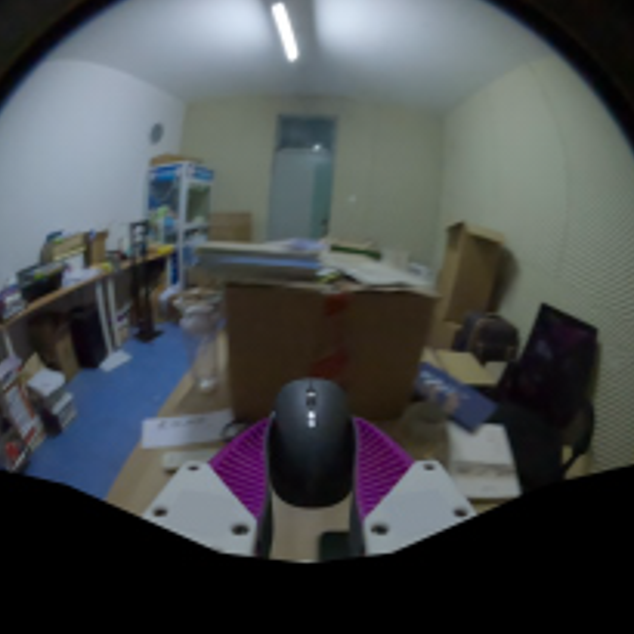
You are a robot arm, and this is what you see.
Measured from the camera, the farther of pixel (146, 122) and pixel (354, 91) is pixel (354, 91).
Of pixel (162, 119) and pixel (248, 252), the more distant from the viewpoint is pixel (162, 119).
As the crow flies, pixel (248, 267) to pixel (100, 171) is 286 centimetres.
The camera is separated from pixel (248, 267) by 47 centimetres.
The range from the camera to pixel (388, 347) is 52 centimetres.
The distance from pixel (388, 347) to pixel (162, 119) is 416 centimetres.
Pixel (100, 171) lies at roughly 177 centimetres from the camera.
